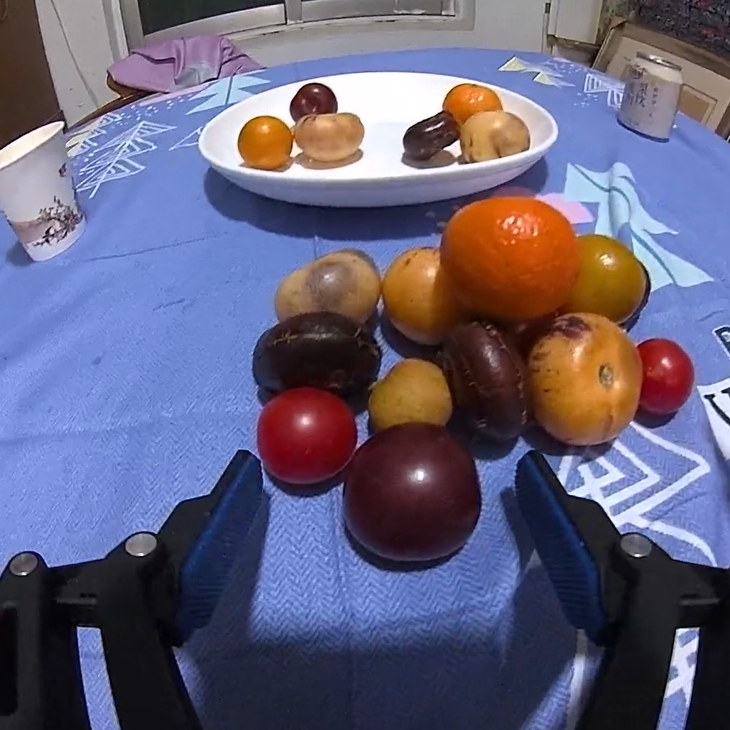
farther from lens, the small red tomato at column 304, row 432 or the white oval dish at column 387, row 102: white oval dish
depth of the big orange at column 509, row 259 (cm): 11.9
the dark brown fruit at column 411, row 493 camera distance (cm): 10.2
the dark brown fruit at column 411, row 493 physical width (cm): 3.6
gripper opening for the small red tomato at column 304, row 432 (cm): 3.0
